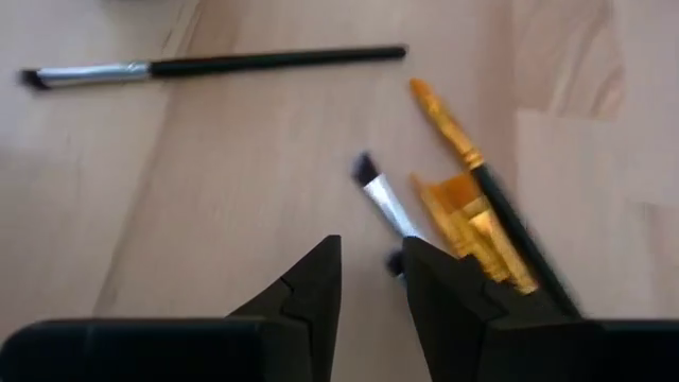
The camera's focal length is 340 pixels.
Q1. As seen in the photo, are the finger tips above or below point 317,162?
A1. below

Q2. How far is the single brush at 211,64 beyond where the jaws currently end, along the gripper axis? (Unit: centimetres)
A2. 5 cm

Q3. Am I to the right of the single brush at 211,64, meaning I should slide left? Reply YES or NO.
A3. YES

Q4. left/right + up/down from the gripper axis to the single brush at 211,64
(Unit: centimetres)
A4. 6 cm left, then 6 cm up

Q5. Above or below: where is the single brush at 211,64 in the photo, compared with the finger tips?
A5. above

